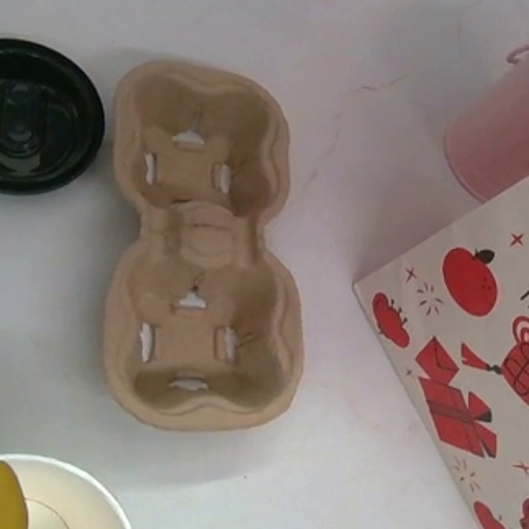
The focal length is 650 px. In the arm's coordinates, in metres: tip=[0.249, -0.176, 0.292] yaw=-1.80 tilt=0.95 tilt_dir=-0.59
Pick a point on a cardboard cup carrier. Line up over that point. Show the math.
Cardboard cup carrier: at (203, 269)
Going straight down, the gripper lands at: (139, 519)
Gap right in the image ≈ 0.032 m
Gap up in the image ≈ 0.130 m
Image right, in the arm's axes = (cos(yaw), sin(yaw)) = (cos(-1.80), sin(-1.80)) = (-0.227, -0.974)
Image up, in the arm's axes = (-sin(yaw), cos(yaw)) = (0.974, -0.227)
Move = gap right × image right + gap up × image up = 0.032 × (-0.227, -0.974) + 0.130 × (0.974, -0.227) = (0.119, -0.061) m
New position = tip + move = (0.249, -0.176) + (0.119, -0.061) = (0.368, -0.237) m
Length of the move = √(0.119² + (-0.061)²) = 0.134 m
Lined up to begin with (within 0.02 m)? 0.134 ≥ 0.02, so no
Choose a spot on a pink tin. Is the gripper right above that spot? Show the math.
Pink tin: at (521, 131)
Going straight down, the gripper lands at: (139, 519)
Gap right in the image ≈ 0.233 m
Gap up in the image ≈ 0.248 m
Image right, in the arm's axes = (cos(yaw), sin(yaw)) = (cos(-1.80), sin(-1.80)) = (-0.227, -0.974)
Image up, in the arm's axes = (-sin(yaw), cos(yaw)) = (0.974, -0.227)
Move = gap right × image right + gap up × image up = 0.233 × (-0.227, -0.974) + 0.248 × (0.974, -0.227) = (0.189, -0.283) m
New position = tip + move = (0.249, -0.176) + (0.189, -0.283) = (0.438, -0.459) m
Length of the move = √(0.189² + (-0.283)²) = 0.340 m
Lined up (within 0.02 m)? 0.340 ≥ 0.02, so no
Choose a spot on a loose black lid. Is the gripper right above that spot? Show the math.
Loose black lid: at (15, 113)
Going straight down, the gripper lands at: (139, 519)
Gap right in the image ≈ -0.077 m
Gap up in the image ≈ 0.216 m
Image right, in the arm's axes = (cos(yaw), sin(yaw)) = (cos(-1.80), sin(-1.80)) = (-0.227, -0.974)
Image up, in the arm's axes = (-sin(yaw), cos(yaw)) = (0.974, -0.227)
Move = gap right × image right + gap up × image up = -0.077 × (-0.227, -0.974) + 0.216 × (0.974, -0.227) = (0.228, 0.026) m
New position = tip + move = (0.249, -0.176) + (0.228, 0.026) = (0.477, -0.150) m
Length of the move = √(0.228² + 0.026²) = 0.229 m
Lined up (within 0.02 m)? 0.229 ≥ 0.02, so no
